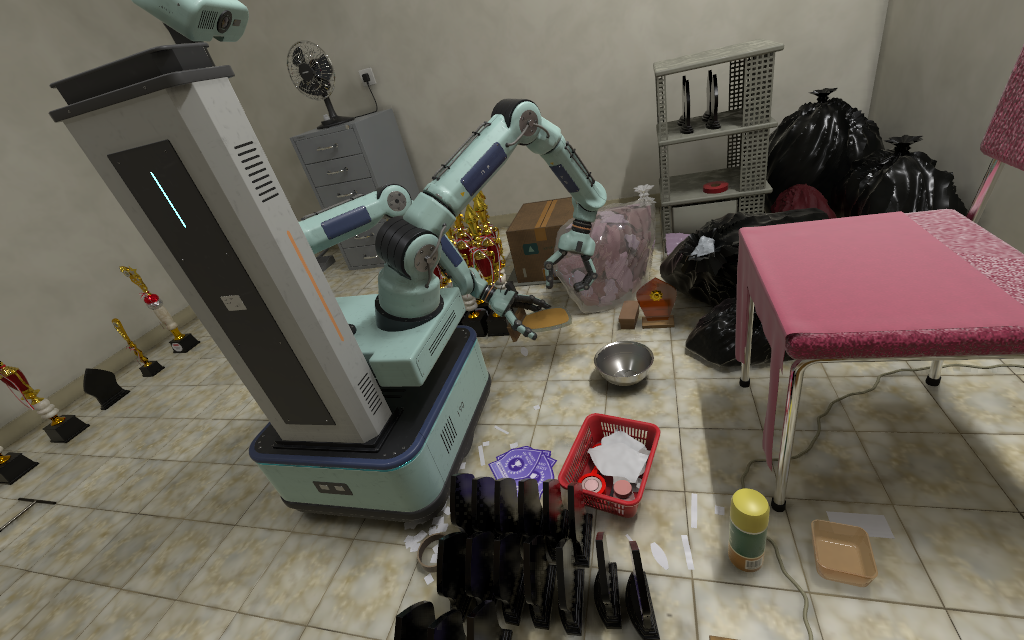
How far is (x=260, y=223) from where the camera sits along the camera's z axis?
757 mm

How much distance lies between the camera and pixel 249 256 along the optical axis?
77.9 centimetres

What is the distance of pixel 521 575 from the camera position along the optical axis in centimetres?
93.6

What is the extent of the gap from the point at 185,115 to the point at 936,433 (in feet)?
5.27

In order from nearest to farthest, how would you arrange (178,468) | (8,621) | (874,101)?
(8,621) → (178,468) → (874,101)

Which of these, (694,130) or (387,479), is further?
(694,130)

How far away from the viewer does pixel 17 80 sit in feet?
6.57

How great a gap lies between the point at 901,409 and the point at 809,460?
29.3 cm

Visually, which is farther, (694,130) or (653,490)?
(694,130)

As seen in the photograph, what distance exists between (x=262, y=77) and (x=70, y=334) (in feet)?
5.68

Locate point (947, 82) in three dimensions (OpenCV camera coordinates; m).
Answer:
(1.498, -0.817, 1.539)

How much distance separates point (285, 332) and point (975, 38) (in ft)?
7.08

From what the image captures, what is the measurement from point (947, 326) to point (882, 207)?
3.526 ft

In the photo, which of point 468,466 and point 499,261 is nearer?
point 468,466

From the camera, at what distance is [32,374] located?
2.00 metres

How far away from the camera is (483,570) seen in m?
0.89

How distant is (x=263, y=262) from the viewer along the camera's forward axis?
78.0 cm

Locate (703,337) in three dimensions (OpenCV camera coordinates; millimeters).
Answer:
(585, 53, 1367)

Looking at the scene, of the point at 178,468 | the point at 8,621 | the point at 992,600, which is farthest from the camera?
the point at 178,468

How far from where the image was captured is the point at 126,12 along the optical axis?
2443 millimetres

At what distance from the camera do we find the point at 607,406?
4.364ft

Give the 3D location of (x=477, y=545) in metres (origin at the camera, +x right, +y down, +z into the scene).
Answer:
(-0.067, 0.439, 0.870)

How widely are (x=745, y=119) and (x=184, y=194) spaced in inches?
75.67
